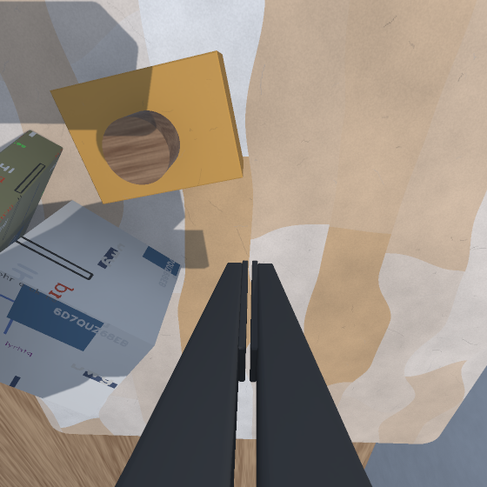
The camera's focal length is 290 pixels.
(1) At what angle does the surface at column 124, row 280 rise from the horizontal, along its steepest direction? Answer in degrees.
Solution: 90
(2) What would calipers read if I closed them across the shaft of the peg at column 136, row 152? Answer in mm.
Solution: 22
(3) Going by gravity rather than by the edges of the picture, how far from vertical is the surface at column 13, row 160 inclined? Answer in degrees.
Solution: 0
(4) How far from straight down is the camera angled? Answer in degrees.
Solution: 30
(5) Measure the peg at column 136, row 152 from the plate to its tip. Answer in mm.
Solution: 17
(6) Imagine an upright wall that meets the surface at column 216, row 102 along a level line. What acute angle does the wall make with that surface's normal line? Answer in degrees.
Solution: 0
